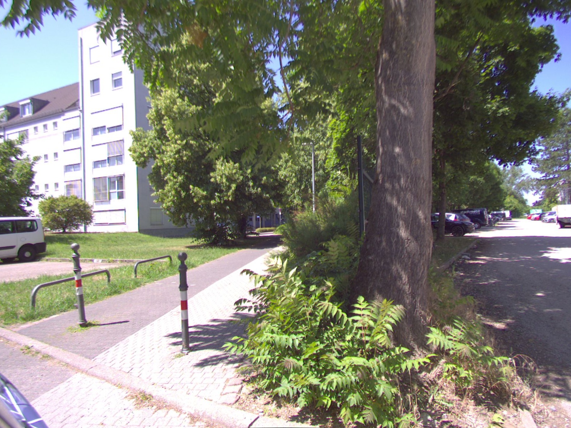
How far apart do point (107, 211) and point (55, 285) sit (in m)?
28.2

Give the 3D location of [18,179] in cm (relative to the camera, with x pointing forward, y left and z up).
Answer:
(2042, 1520, 191)

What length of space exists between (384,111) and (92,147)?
3709 centimetres

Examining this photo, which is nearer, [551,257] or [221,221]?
[551,257]

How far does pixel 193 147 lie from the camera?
17.0 meters

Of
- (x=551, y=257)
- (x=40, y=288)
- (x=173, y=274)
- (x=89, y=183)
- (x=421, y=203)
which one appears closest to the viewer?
(x=421, y=203)

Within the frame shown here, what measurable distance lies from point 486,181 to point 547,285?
51985 mm

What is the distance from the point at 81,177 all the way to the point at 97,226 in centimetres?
525

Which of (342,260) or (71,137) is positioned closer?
(342,260)

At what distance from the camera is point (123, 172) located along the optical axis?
32391 millimetres

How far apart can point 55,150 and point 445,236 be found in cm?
3802

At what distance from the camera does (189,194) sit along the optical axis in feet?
58.4

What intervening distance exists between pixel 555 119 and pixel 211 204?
1491 cm

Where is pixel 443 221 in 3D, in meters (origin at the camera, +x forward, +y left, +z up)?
(15.82, -7.02, -0.34)

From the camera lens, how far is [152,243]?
87.4 feet

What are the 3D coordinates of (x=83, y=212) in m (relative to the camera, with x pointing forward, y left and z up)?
(29.81, 16.80, 0.11)

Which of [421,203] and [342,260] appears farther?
[342,260]

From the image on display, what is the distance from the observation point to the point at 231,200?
1660 cm

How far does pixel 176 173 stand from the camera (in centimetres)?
1783

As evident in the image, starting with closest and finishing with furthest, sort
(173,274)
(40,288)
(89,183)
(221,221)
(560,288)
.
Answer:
(560,288) < (40,288) < (173,274) < (221,221) < (89,183)

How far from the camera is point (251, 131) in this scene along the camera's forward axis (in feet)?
14.4

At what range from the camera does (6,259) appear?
15091 mm

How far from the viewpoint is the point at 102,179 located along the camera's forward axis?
33664 millimetres
